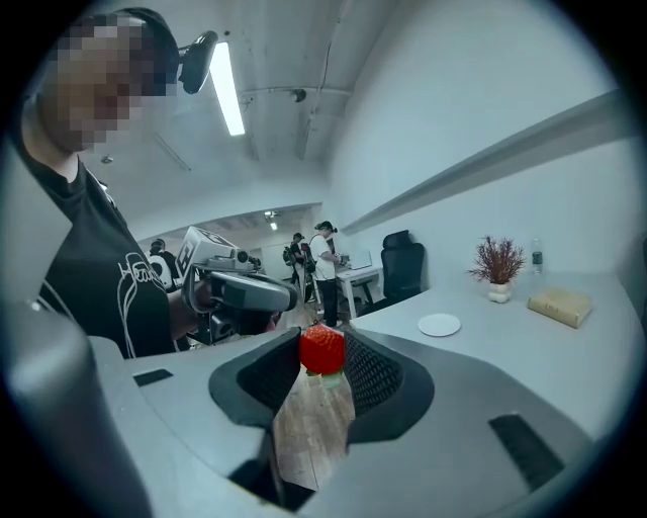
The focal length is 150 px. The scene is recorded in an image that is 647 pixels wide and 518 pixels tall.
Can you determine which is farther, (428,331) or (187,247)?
(428,331)

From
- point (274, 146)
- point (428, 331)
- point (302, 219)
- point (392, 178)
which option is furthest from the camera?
point (302, 219)

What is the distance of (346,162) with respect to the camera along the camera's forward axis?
2061 millimetres

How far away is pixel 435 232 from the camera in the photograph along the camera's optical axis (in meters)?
1.139

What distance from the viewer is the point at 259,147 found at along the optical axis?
2.268 meters

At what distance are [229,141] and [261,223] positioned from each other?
269.5 cm

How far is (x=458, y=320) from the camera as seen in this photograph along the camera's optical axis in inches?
16.49

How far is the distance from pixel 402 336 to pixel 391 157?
149.4 centimetres

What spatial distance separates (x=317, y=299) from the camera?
3.391 meters

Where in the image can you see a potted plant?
(495, 265)

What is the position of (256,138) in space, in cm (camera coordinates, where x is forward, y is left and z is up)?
(203.8, 111.7, 195.1)

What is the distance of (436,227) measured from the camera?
112.0cm

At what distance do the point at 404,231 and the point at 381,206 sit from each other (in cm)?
40.4

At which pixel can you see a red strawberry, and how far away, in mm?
(320,345), 93 mm

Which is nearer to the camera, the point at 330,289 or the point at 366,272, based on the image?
the point at 366,272

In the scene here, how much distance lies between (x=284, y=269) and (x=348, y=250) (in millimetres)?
2463

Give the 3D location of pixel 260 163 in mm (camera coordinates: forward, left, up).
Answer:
(2624, 1254, 1830)

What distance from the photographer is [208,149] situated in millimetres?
2030

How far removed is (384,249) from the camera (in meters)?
1.703
